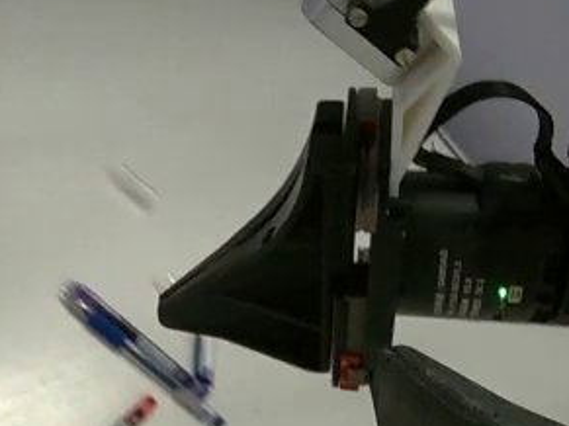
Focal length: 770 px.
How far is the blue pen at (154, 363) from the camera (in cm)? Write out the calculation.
Actual span ≈ 13.7 cm
Edges: (65, 289), (225, 423)
Span in pixels = √((225 - 65)² + (423 - 289)²) = 209 px
Distance from the camera = focal length · actual span / span in pixels = 770 · 13.7 / 209 = 50.5 cm
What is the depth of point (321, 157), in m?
0.263
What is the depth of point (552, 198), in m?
0.257
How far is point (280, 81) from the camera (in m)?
0.746
